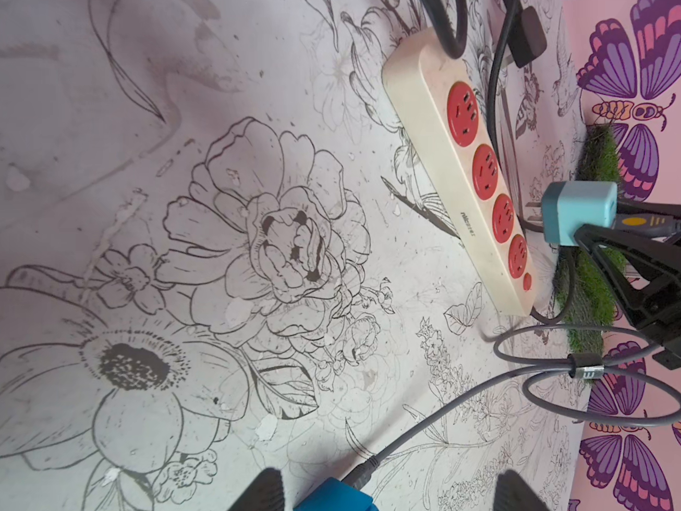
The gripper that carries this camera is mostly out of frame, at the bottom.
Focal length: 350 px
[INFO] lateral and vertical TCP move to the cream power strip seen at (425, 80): 0.02 m to the right / 0.10 m up.
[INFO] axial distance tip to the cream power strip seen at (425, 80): 0.17 m.
